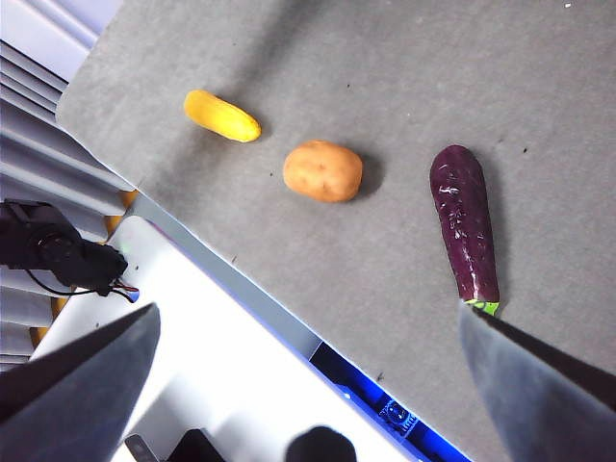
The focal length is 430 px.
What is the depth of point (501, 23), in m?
0.450
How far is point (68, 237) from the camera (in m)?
0.506
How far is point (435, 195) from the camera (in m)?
0.399
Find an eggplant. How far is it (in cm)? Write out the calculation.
Pixel: (456, 173)
Endpoints: (443, 235), (490, 226)
Size in the image = √((490 - 443)² + (235 - 226)²) = 48 px
Real size ≈ 3.9 cm
Distance from the camera = focal length × real size / size in the image = 430 × 3.9 / 48 = 34.9 cm
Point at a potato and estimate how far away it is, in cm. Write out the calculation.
Pixel: (321, 170)
Endpoints: (285, 158), (359, 183)
Size in the image = √((359 - 285)² + (183 - 158)²) = 78 px
Real size ≈ 8.5 cm
Distance from the camera = focal length × real size / size in the image = 430 × 8.5 / 78 = 46.9 cm
